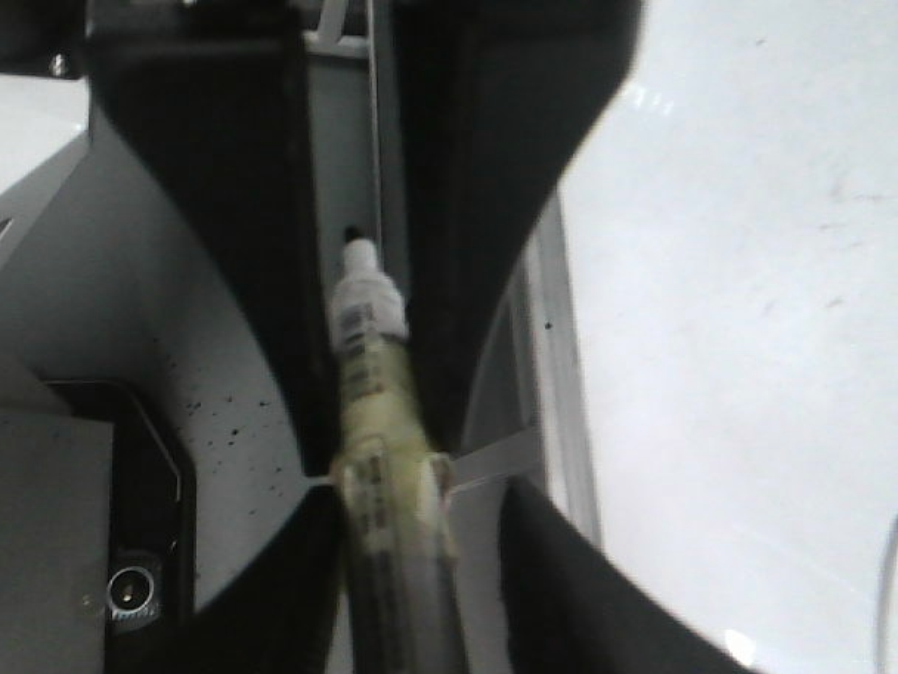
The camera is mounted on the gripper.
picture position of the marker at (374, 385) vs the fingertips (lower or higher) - higher
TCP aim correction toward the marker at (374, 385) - 0.4 inches left, 1.0 inches up
